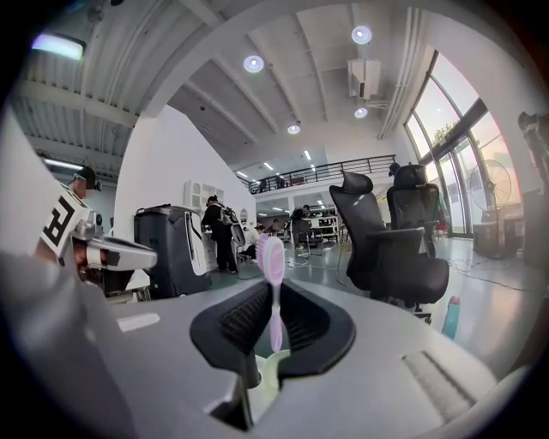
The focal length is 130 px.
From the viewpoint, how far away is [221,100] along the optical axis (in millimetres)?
3982

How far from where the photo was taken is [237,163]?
7088 mm

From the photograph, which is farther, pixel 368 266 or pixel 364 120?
pixel 364 120

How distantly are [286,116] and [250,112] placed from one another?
1.710 m

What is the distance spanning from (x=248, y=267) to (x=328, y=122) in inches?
278.12

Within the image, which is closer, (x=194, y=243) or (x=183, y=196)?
(x=194, y=243)

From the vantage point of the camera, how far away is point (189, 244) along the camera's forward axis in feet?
4.156

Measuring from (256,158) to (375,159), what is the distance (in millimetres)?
5913

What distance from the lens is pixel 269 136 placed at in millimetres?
6311

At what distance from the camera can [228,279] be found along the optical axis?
191.8cm

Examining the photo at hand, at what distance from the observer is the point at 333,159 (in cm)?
545.3

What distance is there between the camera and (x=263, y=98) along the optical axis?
425.5 cm

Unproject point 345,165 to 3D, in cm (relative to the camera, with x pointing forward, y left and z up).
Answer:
(517.7, -306.2, 227.8)

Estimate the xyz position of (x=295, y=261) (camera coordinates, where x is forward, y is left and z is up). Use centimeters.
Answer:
(281.2, -42.7, -101.3)

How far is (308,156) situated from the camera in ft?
22.596

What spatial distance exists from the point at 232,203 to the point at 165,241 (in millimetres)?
2852

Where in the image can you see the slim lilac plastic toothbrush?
[275, 322]

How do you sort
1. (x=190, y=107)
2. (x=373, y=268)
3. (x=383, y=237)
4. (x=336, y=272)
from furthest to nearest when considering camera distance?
(x=190, y=107) > (x=336, y=272) > (x=373, y=268) > (x=383, y=237)
